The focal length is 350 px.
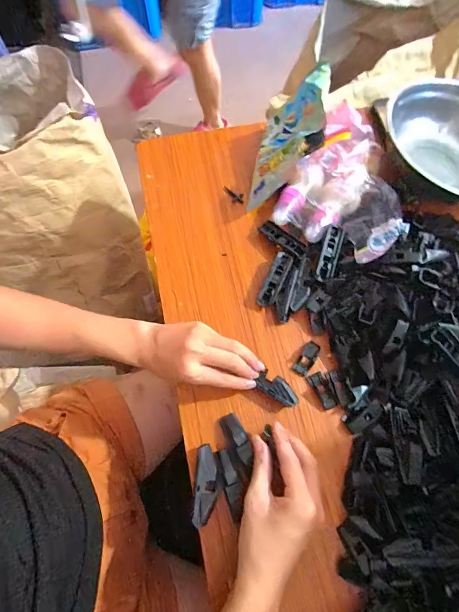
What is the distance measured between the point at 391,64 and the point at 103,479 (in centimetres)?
80.2

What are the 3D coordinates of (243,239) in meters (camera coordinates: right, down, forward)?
(0.019, -0.090, 0.463)

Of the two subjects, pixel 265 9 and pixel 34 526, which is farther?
pixel 265 9

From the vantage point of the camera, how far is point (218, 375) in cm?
34.2

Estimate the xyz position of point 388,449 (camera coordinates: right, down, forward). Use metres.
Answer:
(0.156, 0.141, 0.339)

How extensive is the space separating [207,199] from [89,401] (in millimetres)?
357

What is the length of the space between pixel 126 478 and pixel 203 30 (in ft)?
3.376

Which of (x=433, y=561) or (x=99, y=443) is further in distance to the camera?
(x=99, y=443)

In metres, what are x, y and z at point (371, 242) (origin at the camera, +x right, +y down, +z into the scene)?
(0.165, -0.074, 0.403)

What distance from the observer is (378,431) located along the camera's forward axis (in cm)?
36.0

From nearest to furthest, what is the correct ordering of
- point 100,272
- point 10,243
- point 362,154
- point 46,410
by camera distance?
point 362,154, point 46,410, point 10,243, point 100,272

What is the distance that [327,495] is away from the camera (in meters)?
0.356

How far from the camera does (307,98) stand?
43.3 centimetres

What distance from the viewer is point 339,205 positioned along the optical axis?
0.443 m

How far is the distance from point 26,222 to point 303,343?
0.533 m

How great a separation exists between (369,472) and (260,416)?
0.118 metres

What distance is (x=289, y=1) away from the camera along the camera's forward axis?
1.671 metres

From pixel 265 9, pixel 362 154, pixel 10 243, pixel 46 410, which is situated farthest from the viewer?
pixel 265 9

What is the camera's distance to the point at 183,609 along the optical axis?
1.551ft

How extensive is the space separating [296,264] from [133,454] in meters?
0.355

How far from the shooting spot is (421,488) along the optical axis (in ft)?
1.024

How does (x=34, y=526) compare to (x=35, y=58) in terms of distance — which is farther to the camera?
(x=35, y=58)

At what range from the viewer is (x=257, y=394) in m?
0.387
